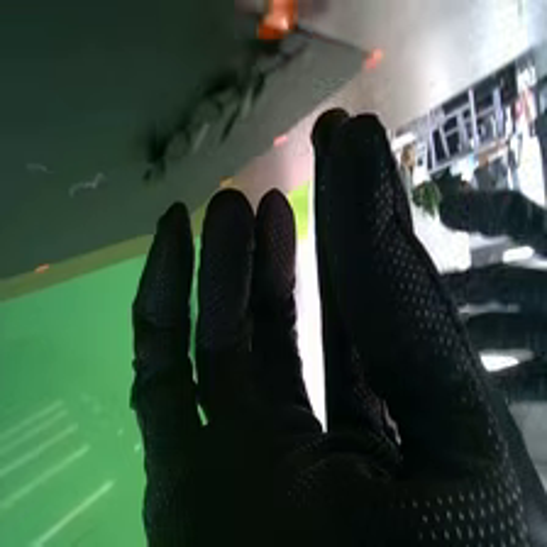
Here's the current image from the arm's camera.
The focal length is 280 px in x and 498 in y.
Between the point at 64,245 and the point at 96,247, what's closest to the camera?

The point at 64,245

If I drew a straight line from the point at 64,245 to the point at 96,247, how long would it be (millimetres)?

57 mm

